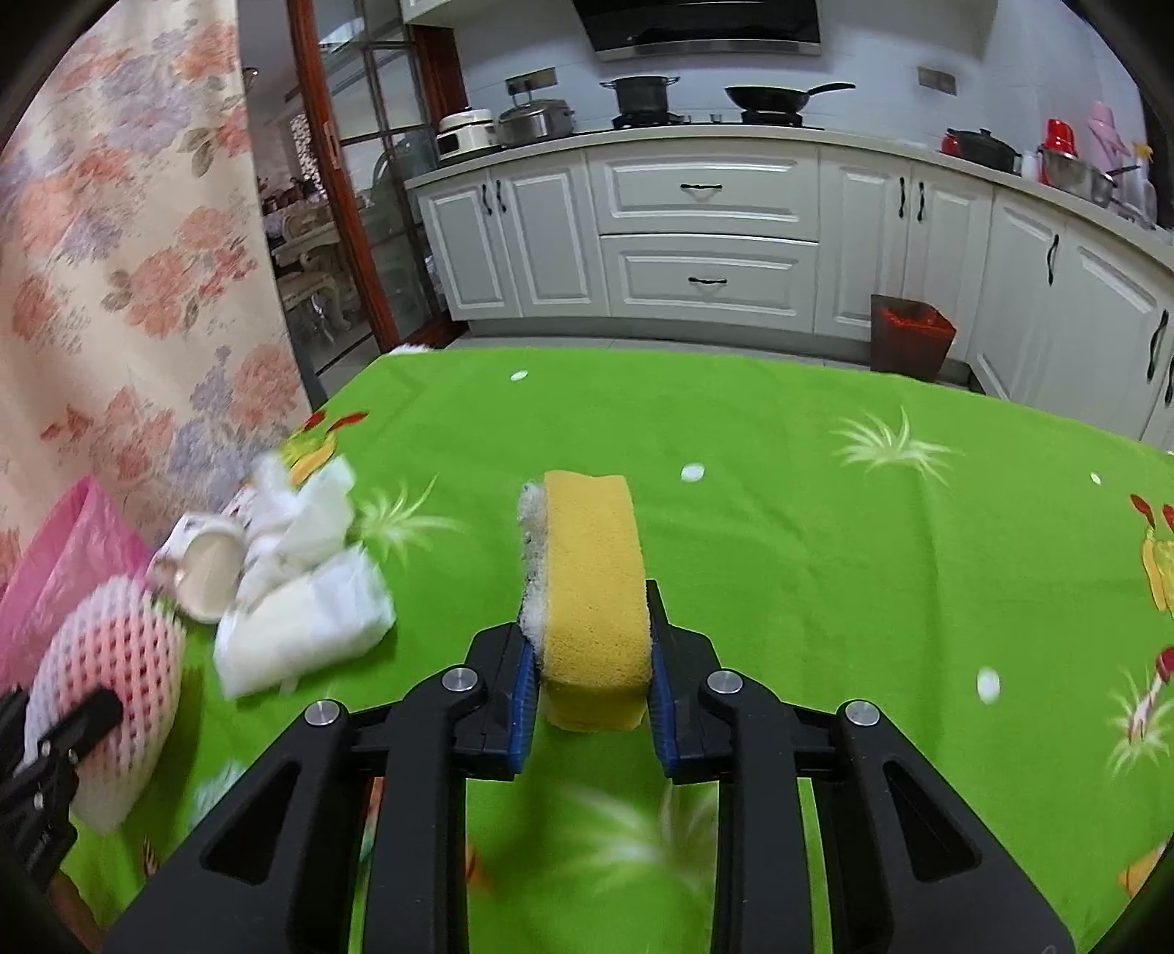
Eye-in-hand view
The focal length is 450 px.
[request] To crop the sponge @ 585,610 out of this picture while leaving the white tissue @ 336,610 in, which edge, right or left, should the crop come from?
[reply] Right
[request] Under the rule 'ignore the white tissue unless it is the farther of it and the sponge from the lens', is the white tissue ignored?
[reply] No
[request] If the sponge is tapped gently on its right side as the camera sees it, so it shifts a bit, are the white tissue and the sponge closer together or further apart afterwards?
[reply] Closer together
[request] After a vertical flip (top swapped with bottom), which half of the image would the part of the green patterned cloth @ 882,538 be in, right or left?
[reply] Right
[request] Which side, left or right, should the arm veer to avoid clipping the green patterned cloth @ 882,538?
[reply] Left
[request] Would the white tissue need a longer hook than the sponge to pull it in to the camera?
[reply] Yes
